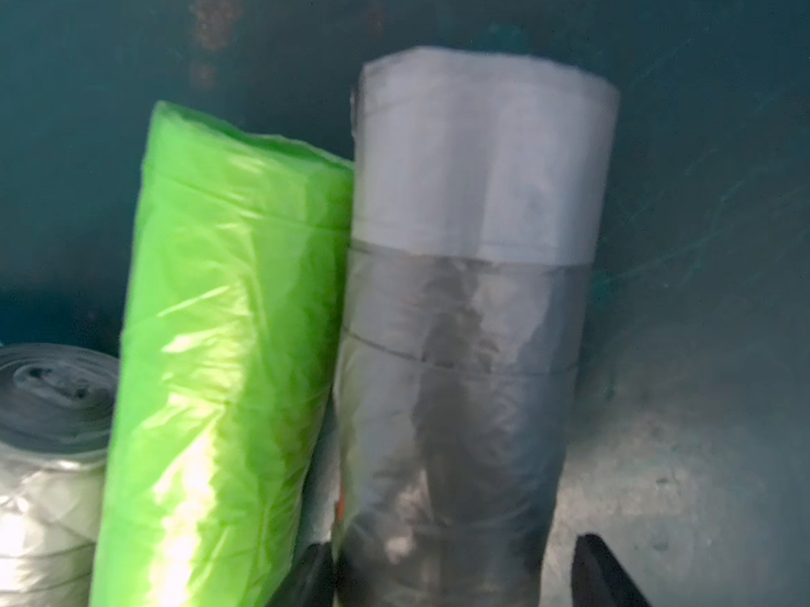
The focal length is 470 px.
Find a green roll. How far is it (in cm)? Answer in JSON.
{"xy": [235, 286], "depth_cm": 8.2}
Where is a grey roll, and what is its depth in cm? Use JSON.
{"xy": [17, 402], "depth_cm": 10.8}
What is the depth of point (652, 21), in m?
0.097
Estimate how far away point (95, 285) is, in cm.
13.2
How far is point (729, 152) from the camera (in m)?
0.099
